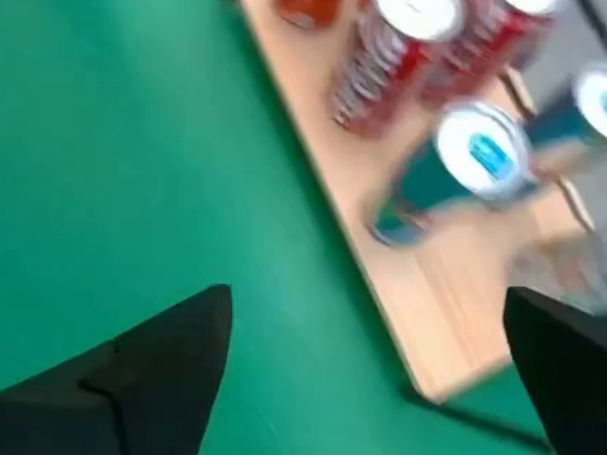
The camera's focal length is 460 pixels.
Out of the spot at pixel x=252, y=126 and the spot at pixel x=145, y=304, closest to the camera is the spot at pixel x=145, y=304.
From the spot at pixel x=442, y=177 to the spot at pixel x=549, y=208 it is 19.3 centimeters.
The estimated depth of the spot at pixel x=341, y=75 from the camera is 32.8 centimeters.
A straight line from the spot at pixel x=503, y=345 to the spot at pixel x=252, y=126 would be 27.8 centimeters long.
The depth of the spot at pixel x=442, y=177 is 24.9 centimeters.
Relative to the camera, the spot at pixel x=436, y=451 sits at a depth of 35.8 centimeters.
